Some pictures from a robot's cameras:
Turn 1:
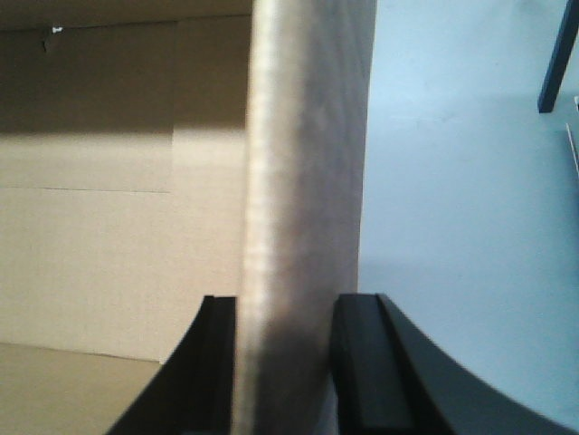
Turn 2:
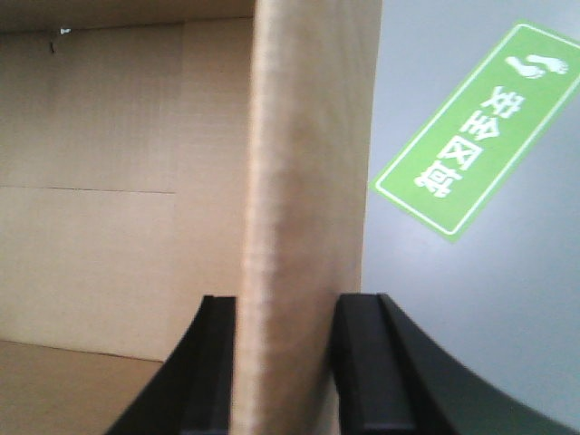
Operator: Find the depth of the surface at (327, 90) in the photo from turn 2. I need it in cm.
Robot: 9.5
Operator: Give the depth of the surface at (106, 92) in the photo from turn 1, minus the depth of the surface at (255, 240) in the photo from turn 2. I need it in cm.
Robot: 28.4
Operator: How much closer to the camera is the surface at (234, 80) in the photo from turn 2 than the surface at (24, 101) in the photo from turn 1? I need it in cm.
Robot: 4.9
